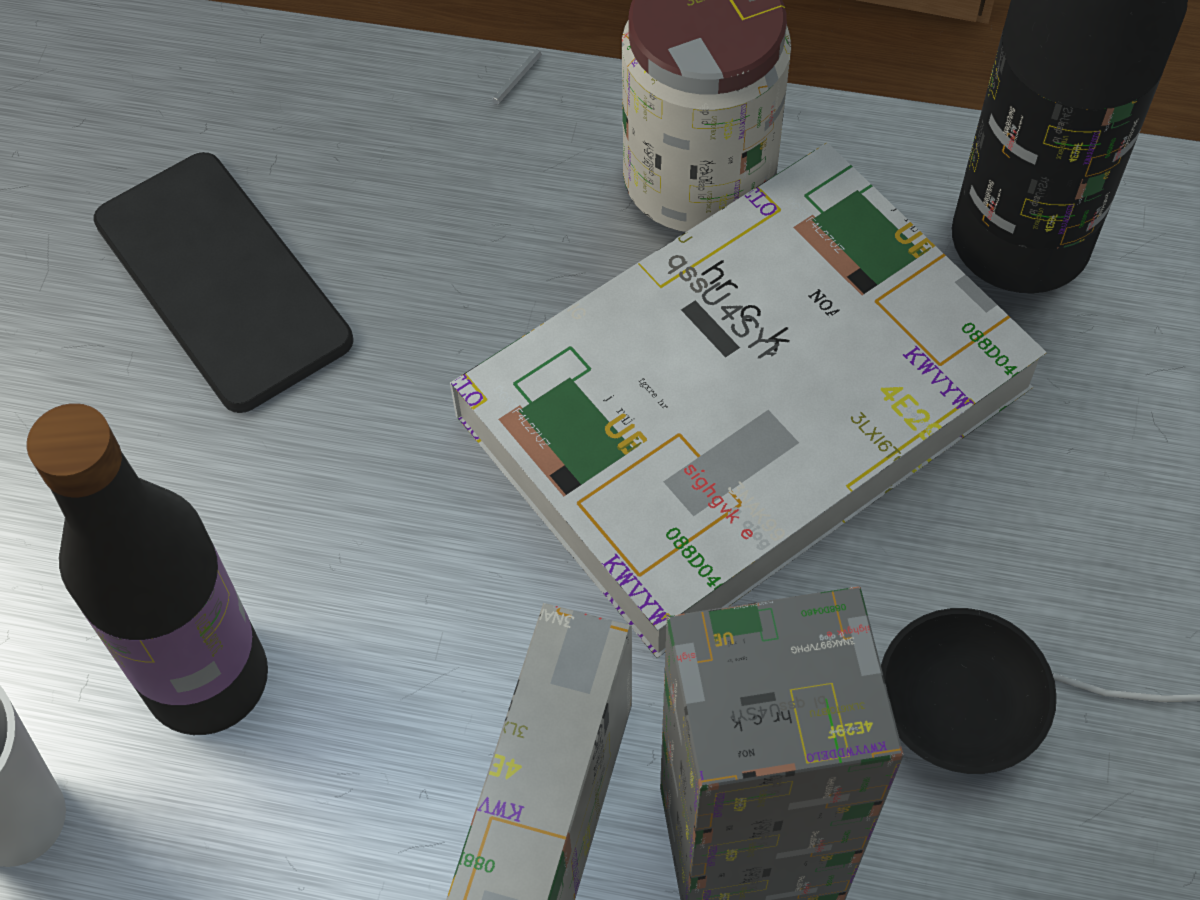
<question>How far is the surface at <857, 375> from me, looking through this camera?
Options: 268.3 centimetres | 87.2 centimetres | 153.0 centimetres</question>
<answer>87.2 centimetres</answer>
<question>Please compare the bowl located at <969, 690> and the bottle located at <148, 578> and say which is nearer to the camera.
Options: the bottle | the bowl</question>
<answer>the bottle</answer>
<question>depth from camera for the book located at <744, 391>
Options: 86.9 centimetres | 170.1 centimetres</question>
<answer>86.9 centimetres</answer>
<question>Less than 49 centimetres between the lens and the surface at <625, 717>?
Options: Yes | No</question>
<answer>No</answer>
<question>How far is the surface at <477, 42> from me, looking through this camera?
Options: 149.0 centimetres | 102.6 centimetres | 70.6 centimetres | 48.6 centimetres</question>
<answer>102.6 centimetres</answer>
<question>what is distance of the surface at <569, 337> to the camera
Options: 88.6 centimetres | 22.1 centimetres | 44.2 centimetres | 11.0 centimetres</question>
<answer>88.6 centimetres</answer>
